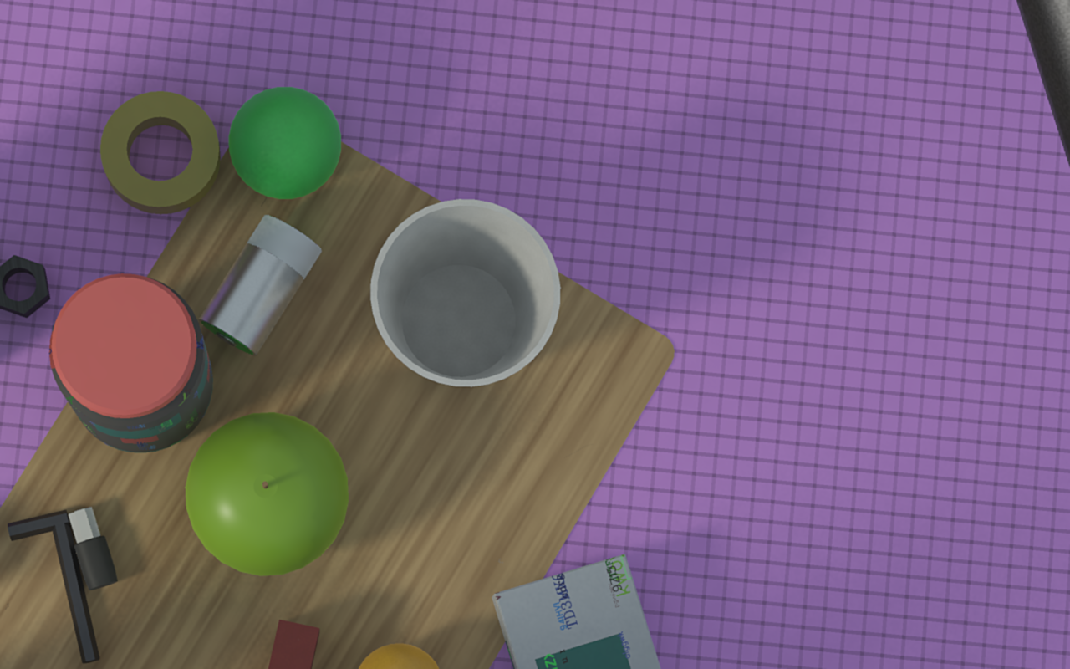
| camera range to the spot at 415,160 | 1.5 m. |
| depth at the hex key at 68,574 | 1.5 m. |
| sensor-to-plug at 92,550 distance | 1.5 m. |
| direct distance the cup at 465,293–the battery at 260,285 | 0.1 m. |
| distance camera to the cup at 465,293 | 1.5 m. |
